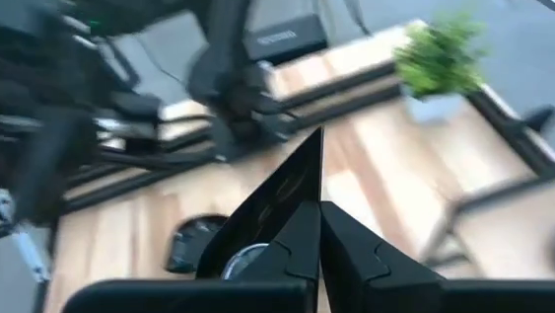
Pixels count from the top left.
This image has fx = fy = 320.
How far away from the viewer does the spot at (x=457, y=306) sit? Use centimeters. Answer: 3.6 centimeters
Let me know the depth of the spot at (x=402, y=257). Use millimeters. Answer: 67 millimeters
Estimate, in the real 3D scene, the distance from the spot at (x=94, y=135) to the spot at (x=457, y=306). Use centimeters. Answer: 26.0 centimeters
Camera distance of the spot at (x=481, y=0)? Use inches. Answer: 78.5 inches
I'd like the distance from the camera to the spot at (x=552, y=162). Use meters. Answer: 0.412 meters
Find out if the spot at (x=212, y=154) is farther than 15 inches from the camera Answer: yes
